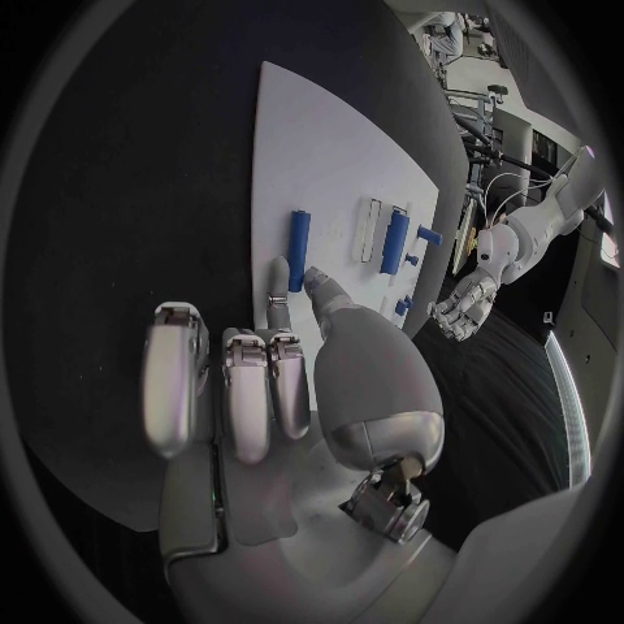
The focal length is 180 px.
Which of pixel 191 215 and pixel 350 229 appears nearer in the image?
pixel 191 215

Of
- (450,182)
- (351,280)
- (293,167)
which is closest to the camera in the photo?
(293,167)

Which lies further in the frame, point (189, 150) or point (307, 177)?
point (307, 177)

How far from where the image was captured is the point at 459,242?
1.014m

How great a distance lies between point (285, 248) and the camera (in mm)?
130

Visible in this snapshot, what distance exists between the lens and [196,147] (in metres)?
0.071

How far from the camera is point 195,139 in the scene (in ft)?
0.225

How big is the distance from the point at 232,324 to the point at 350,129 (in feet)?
0.552

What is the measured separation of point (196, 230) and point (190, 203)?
14 mm

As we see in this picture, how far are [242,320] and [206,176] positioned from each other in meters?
0.088

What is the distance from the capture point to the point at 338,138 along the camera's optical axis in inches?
4.60

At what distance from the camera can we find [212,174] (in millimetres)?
83

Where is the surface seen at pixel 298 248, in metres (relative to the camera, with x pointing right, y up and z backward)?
(-0.007, 0.036, -0.120)

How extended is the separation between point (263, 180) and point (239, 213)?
0.024 meters

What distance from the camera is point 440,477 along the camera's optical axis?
440 millimetres

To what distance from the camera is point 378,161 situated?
152 mm

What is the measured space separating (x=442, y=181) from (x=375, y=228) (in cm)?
31.1

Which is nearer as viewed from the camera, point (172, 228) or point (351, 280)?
point (172, 228)

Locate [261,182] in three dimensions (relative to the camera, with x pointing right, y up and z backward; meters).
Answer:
(-0.030, 0.067, -0.099)

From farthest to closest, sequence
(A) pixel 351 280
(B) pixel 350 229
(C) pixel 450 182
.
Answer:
(C) pixel 450 182
(A) pixel 351 280
(B) pixel 350 229

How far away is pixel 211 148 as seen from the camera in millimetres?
76

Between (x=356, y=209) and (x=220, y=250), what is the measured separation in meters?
0.129

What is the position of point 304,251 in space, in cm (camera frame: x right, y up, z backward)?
(-0.2, 3.5, -12.3)
